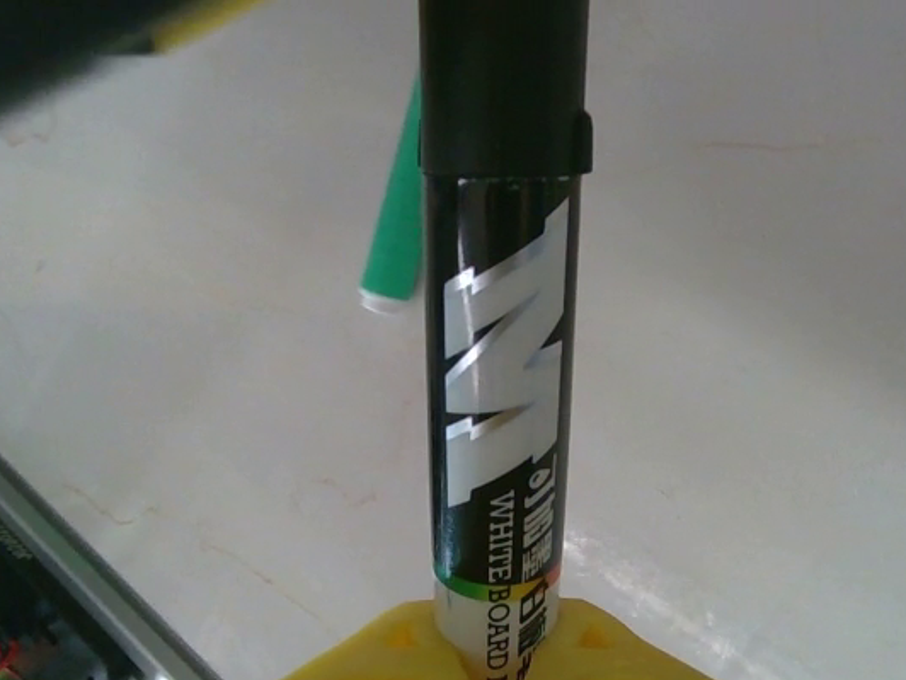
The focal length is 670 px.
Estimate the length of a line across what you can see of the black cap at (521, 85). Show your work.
Physical size ≈ 1.5 cm
Edge pixels: (422, 87), (582, 85)
Size in the image = √((582 - 422)² + (87 - 85)²) = 160 px
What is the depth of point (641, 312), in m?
0.175
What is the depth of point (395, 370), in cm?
21.1
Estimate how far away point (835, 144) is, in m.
0.150
